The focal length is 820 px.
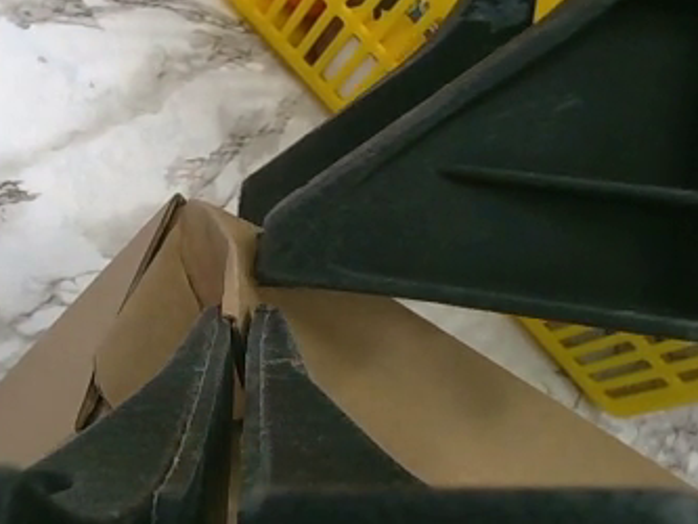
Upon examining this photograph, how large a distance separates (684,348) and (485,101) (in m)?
0.38

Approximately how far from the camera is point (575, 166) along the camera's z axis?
0.15 meters

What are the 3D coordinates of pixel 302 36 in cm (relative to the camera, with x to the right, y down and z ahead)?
(-2.8, -13.7, 49.2)

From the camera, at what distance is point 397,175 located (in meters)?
0.15

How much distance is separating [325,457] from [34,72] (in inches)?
14.42

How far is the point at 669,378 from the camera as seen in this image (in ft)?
1.62

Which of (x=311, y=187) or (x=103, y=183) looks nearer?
(x=311, y=187)

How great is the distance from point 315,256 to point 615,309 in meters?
0.05

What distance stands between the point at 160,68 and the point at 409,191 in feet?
1.10

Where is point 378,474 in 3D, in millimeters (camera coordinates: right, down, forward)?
(3, 20, 77)

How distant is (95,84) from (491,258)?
1.054ft

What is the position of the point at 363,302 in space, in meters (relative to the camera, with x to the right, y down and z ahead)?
(0.003, 0.009, 0.185)

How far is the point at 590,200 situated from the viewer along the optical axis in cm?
15.1

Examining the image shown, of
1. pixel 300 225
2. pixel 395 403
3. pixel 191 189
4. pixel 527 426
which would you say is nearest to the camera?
pixel 300 225

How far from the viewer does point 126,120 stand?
16.45 inches

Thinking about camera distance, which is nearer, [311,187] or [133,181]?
[311,187]

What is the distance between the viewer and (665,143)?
0.15 m

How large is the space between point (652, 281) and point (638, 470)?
0.09 metres

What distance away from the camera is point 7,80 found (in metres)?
0.38

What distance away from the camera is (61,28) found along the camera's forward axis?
41.7cm

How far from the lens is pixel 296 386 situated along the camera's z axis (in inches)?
4.16

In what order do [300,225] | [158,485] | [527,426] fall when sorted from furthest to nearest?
[527,426] > [300,225] > [158,485]

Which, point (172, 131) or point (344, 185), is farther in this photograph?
point (172, 131)
